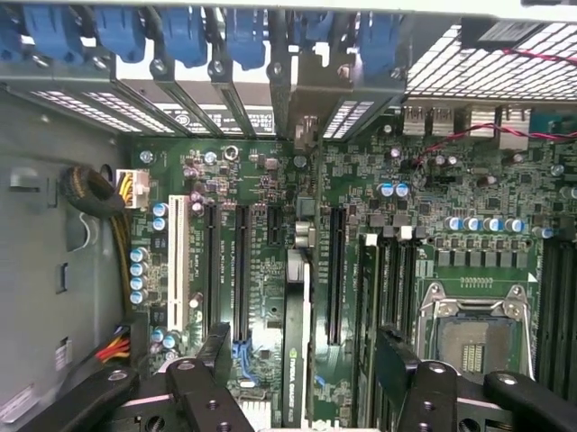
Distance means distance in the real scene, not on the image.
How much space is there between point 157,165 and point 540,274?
0.874ft

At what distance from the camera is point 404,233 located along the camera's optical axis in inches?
8.56

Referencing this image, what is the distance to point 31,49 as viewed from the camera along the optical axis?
118 millimetres

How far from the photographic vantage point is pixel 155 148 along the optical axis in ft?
0.758

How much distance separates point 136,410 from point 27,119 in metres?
0.132

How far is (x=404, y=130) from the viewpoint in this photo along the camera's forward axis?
21.5 centimetres

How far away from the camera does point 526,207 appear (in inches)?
9.20

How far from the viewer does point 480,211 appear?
0.234 m

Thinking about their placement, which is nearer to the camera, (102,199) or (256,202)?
(102,199)

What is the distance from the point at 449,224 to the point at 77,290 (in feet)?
0.732

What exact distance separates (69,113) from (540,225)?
28.6 centimetres

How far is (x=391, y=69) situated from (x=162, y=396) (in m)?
0.120

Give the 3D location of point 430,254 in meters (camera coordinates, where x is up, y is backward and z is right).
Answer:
(-0.023, -0.235, 0.095)

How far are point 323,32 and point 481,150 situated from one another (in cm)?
16.4

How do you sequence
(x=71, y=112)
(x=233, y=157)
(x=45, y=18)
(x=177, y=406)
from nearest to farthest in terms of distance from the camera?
(x=177, y=406), (x=45, y=18), (x=71, y=112), (x=233, y=157)

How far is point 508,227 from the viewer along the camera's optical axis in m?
0.231

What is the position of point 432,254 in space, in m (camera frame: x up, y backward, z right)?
(-0.023, -0.235, 0.096)

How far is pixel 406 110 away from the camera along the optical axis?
21.3 cm

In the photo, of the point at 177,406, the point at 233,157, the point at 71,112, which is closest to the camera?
the point at 177,406

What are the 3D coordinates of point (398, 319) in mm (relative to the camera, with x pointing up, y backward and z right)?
(-67, -236, 74)

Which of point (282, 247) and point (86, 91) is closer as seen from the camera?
point (86, 91)

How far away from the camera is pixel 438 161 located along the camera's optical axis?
0.219m

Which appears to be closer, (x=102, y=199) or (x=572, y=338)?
(x=102, y=199)
